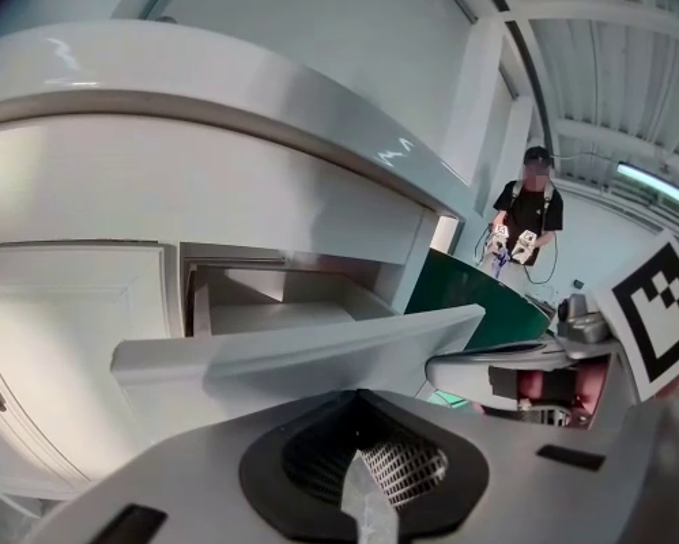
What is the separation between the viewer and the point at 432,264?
0.442 meters

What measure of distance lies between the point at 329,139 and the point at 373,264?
234 mm

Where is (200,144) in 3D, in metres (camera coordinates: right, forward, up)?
(-0.097, 0.121, 0.091)

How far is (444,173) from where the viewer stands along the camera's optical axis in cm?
21.1

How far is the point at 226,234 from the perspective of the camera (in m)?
0.157

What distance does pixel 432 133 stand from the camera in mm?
978

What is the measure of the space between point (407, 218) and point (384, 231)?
0.141ft

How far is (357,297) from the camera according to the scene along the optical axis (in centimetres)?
34.3

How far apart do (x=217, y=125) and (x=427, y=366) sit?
24.0 cm

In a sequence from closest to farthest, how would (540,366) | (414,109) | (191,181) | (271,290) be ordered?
(540,366) → (191,181) → (271,290) → (414,109)

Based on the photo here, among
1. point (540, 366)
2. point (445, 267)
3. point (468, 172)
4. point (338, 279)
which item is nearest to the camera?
point (540, 366)

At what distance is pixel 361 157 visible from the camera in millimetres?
157

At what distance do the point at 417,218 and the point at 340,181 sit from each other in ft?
0.438

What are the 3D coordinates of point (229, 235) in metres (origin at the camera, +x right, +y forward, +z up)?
(-0.089, 0.159, 0.031)

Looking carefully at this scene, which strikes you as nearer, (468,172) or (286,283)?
(286,283)

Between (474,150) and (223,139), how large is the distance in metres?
1.353

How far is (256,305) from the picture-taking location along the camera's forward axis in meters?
0.287

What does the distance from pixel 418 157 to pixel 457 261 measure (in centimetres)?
29.2

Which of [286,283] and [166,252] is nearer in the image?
[166,252]

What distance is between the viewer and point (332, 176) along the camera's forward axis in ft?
0.610

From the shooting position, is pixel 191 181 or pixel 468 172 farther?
pixel 468 172

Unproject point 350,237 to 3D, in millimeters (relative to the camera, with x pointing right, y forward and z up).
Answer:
(12, 226, 38)

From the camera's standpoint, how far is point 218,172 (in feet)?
0.445
